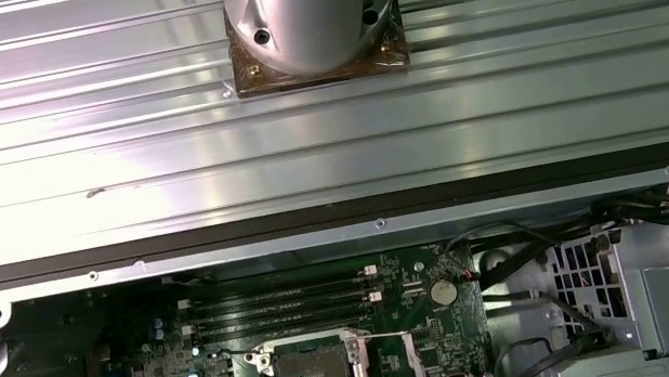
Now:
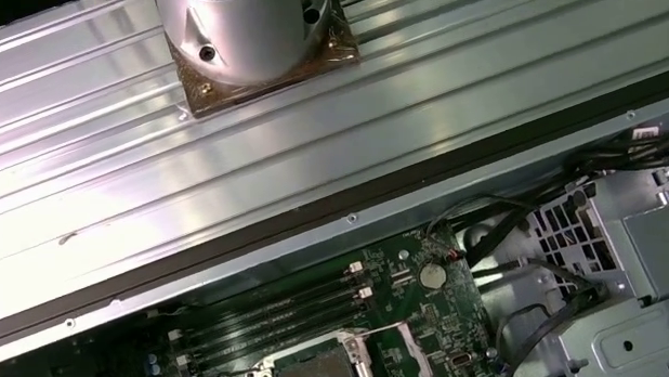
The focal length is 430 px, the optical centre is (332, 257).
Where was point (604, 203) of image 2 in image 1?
[627, 251]
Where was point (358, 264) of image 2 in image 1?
[373, 268]
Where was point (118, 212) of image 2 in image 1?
[148, 176]
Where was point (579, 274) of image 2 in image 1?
[588, 316]
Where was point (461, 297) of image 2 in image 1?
[468, 318]
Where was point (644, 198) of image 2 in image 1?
[668, 254]
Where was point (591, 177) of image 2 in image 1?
[618, 223]
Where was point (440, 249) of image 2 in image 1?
[455, 267]
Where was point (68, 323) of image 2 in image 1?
[91, 275]
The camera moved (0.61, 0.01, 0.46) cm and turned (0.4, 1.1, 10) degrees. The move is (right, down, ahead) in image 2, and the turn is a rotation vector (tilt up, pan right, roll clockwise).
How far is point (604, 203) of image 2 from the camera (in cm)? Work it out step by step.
In image 1: (627, 251)
Lens distortion: small
Corrected for the turn = (627, 251) rotated by (-0.4, -1.1, -10) degrees = (610, 204)
Disparity in x = 610 - 604 = 6 px, too small to triangulate
Depth by eye ≈ 26.1 cm
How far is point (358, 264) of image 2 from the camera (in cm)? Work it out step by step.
In image 1: (373, 268)
Lens distortion: small
Corrected for the turn = (373, 268) rotated by (-0.4, -1.1, -10) degrees = (366, 264)
Disparity in x = 366 - 358 = 8 px, too small to triangulate
Depth by eye ≈ 32.5 cm
